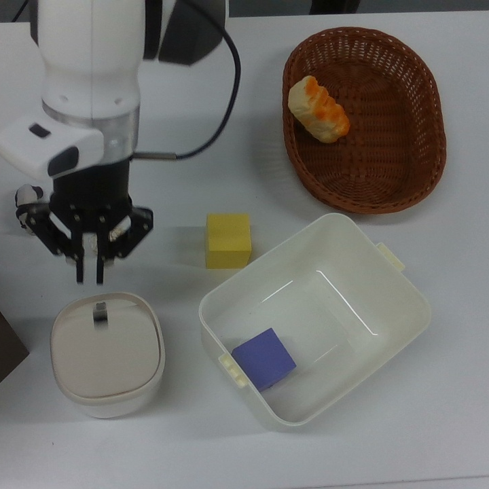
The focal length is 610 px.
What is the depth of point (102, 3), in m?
0.450
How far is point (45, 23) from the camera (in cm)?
47.1
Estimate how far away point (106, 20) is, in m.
0.459
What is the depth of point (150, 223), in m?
0.629
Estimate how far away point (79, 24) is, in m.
0.458
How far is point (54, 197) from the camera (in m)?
0.605
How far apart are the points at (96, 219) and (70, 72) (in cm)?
17.0
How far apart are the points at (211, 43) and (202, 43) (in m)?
0.015
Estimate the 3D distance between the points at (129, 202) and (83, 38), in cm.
20.2
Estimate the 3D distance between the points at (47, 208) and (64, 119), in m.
0.132
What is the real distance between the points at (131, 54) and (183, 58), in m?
0.112
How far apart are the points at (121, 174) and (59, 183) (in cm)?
5.9
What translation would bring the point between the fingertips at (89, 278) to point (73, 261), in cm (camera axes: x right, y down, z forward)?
-1.4, -2.0, -2.8
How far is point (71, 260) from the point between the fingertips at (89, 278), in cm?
3.9
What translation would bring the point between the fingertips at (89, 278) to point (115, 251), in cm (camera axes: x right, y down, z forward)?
3.3, -3.1, -3.6
